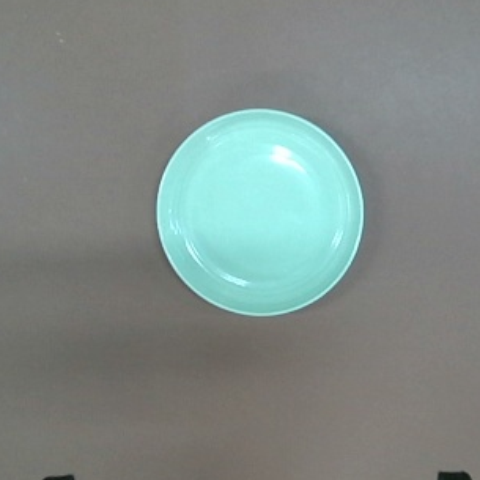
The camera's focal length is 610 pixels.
Is the breadth of the mint green plate at pixel <260, 203> smaller than 4 in? Reply YES or NO.
NO.
